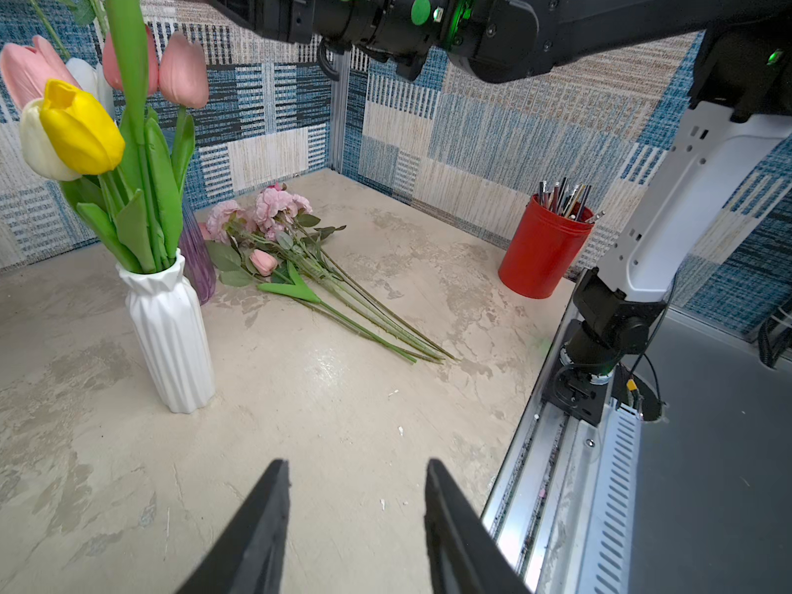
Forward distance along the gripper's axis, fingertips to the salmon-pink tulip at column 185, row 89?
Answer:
about 201 millimetres
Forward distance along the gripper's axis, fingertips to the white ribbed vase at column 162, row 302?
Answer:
about 194 millimetres
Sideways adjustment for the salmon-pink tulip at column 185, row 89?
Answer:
left: 120 millimetres
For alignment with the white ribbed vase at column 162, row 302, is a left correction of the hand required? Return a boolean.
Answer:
true
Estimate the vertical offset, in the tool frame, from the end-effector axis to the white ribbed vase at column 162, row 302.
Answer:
down: 55 millimetres
